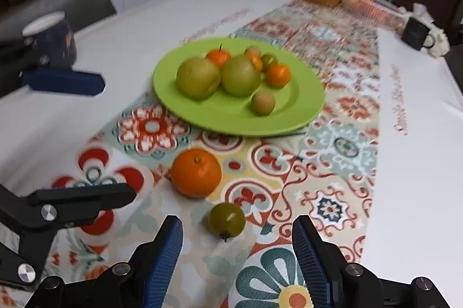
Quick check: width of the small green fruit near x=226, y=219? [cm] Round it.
3 cm.
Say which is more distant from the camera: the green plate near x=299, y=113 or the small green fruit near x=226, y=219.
The green plate.
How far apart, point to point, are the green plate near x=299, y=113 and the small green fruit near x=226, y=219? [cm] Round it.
16 cm.
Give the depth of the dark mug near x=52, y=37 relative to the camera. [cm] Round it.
27 cm.
